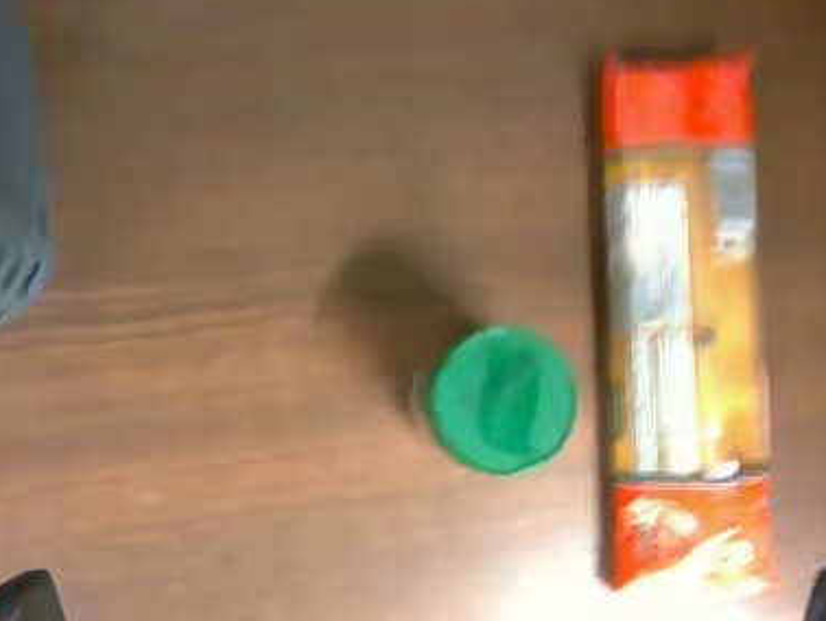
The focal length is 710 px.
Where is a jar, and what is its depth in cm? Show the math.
Position in the image: (505, 401)
Endpoints: (442, 446), (565, 352)
Apparent span = √((565 − 442)² + (446 − 352)²) = 155 px
Real span ≈ 7.0 cm
Distance from the camera = focal length × real span ÷ apparent span = 710 × 7.0 ÷ 155 = 32.1 cm
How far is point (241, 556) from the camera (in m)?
0.372
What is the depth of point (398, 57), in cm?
40.2
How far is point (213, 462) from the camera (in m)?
0.372
